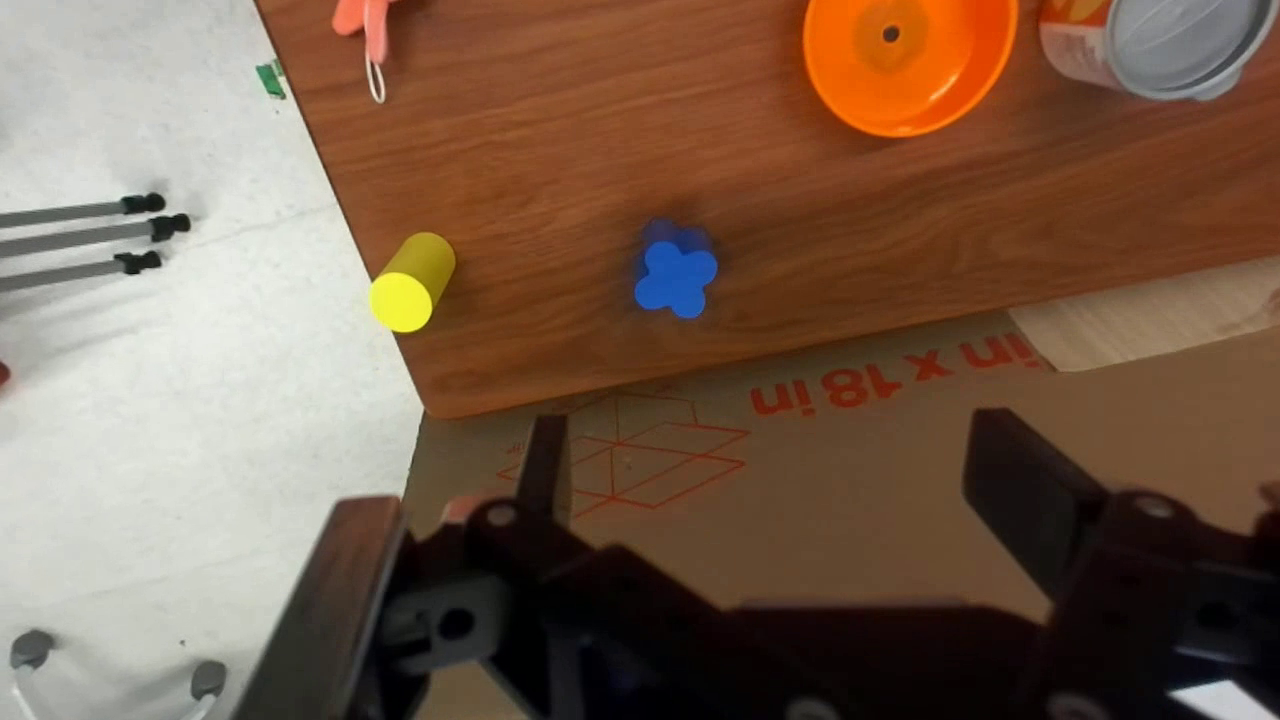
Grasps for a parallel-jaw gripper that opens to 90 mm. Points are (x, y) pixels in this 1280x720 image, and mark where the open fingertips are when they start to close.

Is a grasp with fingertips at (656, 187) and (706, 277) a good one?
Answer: No

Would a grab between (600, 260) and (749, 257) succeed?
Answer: Yes

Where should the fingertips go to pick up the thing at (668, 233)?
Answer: [[618, 250], [727, 277]]

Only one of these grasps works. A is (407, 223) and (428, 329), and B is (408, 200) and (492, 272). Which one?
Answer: A

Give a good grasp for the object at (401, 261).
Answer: [[375, 244], [461, 309]]

